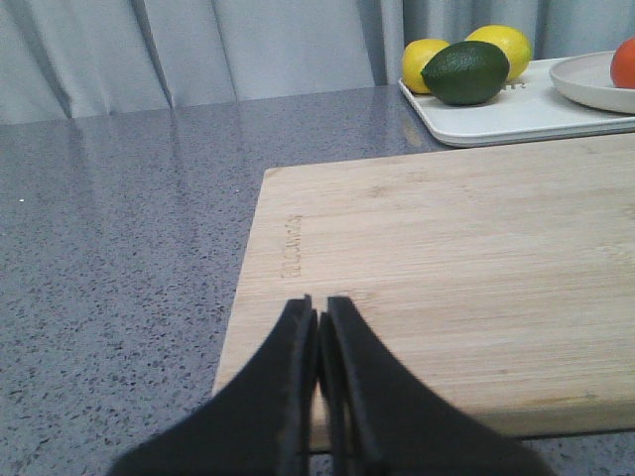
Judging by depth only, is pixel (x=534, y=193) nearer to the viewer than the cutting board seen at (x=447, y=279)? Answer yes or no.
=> no
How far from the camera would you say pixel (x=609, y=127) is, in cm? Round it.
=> 39 cm
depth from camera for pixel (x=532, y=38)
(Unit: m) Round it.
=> 0.63 m
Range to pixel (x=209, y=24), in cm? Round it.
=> 59 cm
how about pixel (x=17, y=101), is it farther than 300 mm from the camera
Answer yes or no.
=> yes
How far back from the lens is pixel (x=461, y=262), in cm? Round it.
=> 23 cm
